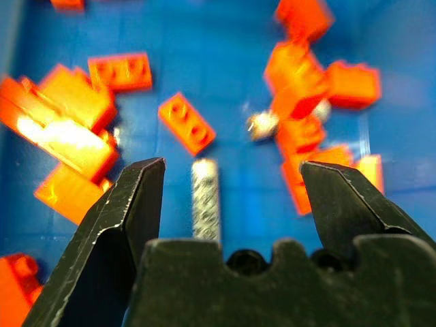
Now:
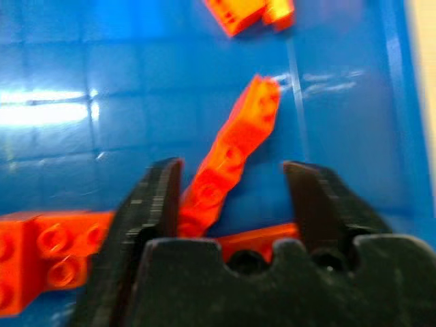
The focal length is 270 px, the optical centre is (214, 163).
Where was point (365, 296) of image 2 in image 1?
on the gripper
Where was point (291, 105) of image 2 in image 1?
hidden
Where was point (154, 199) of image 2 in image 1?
on the gripper
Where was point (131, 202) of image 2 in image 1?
on the gripper
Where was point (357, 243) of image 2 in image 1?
on the gripper
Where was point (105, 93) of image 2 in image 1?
hidden
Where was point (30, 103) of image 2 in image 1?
hidden
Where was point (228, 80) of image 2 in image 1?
hidden
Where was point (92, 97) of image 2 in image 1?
hidden
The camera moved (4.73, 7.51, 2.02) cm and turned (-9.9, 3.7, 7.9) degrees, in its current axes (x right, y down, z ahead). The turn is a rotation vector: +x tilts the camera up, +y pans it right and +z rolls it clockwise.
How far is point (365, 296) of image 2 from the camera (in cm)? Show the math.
Match in image 1: it moves with the camera, so can't triangulate
Depth by eye ≈ 5.1 cm
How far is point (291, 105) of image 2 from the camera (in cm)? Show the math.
Match in image 1: hidden, so can't triangulate
Depth by eye ≈ 14.0 cm
